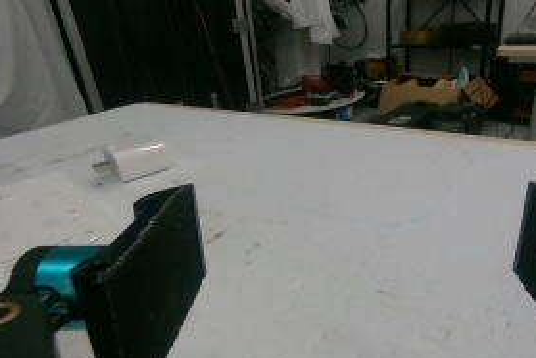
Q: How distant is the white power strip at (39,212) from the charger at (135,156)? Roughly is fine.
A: 13 cm.
